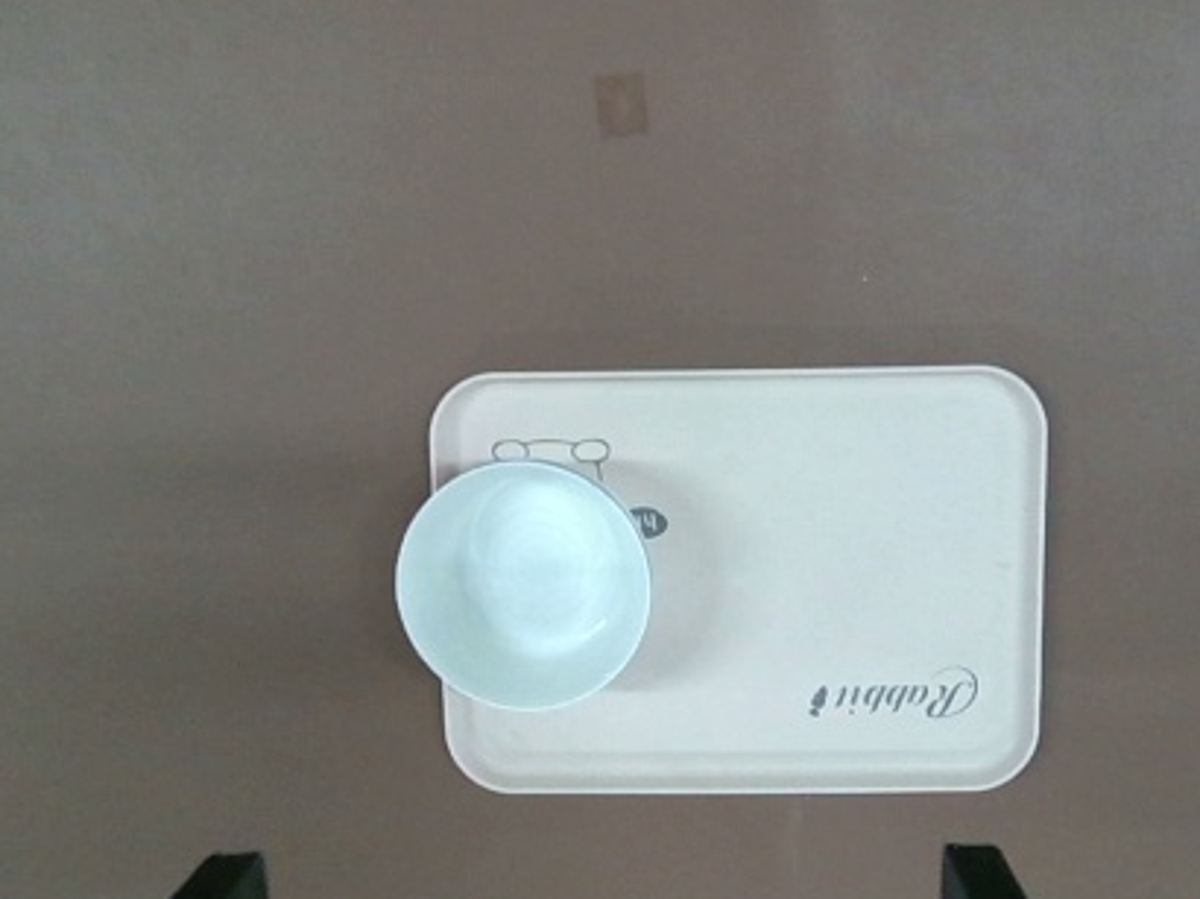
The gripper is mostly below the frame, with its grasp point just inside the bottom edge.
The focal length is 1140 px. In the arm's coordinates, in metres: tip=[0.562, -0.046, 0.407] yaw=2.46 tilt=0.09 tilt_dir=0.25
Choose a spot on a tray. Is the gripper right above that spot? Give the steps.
Tray: pixel (838, 516)
Spot straight below the gripper: (704, 435)
Offset right in the picture ≈ 0.067 m
Offset up in the picture ≈ -0.042 m
Picture right, in the arm's axes = (cos(yaw), sin(yaw)) = (cos(2.46), sin(2.46)) = (-0.777, 0.630)
Picture up, in the arm's axes = (-sin(yaw), cos(yaw)) = (-0.630, -0.777)
Move = offset right * picture right + offset up * picture up = 0.067 * (-0.777, 0.630) + (-0.042) * (-0.630, -0.777) = (-0.026, 0.075) m
Target = tip + move = (0.562, -0.046) + (-0.026, 0.075) = (0.536, 0.029) m
Length of the move = sqrt((-0.026)^2 + 0.075^2) = 0.079 m
Lined up (within 0.02 m)? 0.079 >= 0.02, so no
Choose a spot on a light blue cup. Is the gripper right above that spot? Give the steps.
Light blue cup: pixel (519, 575)
Spot straight below the gripper: (704, 435)
Offset right in the picture ≈ -0.094 m
Offset up in the picture ≈ -0.066 m
Picture right, in the arm's axes = (cos(yaw), sin(yaw)) = (cos(2.46), sin(2.46)) = (-0.777, 0.630)
Picture up, in the arm's axes = (-sin(yaw), cos(yaw)) = (-0.630, -0.777)
Move = offset right * picture right + offset up * picture up = -0.094 * (-0.777, 0.630) + (-0.066) * (-0.630, -0.777) = (0.115, -0.008) m
Target = tip + move = (0.562, -0.046) + (0.115, -0.008) = (0.677, -0.054) m
Length of the move = sqrt(0.115^2 + (-0.008)^2) = 0.115 m
Lined up (within 0.02 m)? 0.115 >= 0.02, so no
